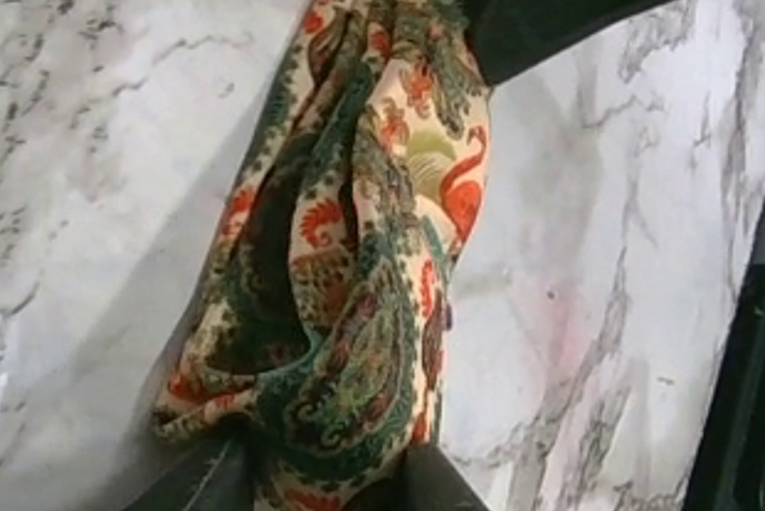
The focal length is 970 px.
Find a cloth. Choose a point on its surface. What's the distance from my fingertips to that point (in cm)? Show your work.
Where the fingertips would meet: pixel (317, 467), depth ≈ 14.9 cm
Cloth: pixel (312, 346), depth ≈ 14.8 cm
Ahead = object depth - fingertip depth = 14.8 - 14.9 = -0.1 cm
Right of the fingertips ≈ -0.1 cm
Down from the fingertips ≈ -1.8 cm
Straight-line distance = √(ahead² + right² + down²) = √((-0.1)² + (-0.1)² + (-1.8)²) = 1.8 cm
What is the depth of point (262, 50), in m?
0.17
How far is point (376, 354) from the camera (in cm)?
14.1
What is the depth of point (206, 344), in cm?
15.2
